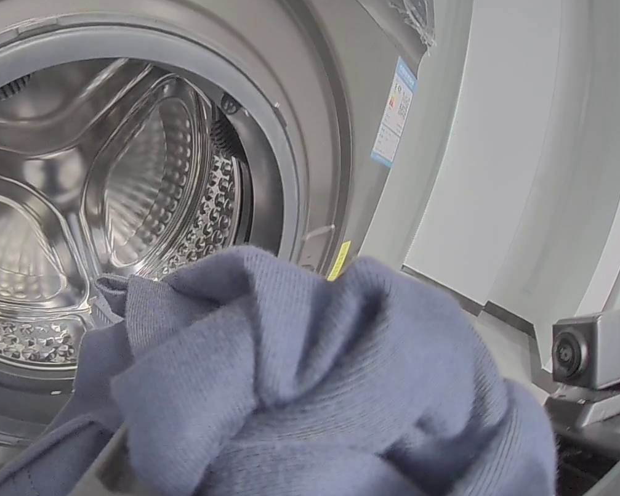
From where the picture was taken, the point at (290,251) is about 299 millimetres away.
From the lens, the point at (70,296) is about 417 millimetres away.
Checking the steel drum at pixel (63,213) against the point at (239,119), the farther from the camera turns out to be the steel drum at pixel (63,213).
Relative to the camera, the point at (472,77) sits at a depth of 2193 millimetres.
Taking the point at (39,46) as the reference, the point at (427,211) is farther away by 2396 millimetres.
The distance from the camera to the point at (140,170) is 439 millimetres.
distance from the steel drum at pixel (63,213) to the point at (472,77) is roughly 2715 millimetres
